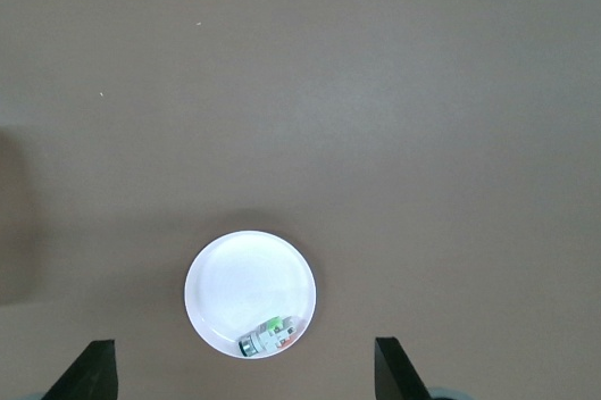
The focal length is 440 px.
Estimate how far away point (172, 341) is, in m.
0.640
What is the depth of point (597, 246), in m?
0.619
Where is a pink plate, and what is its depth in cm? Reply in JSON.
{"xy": [249, 288], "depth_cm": 63.0}
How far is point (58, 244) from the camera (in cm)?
63.1
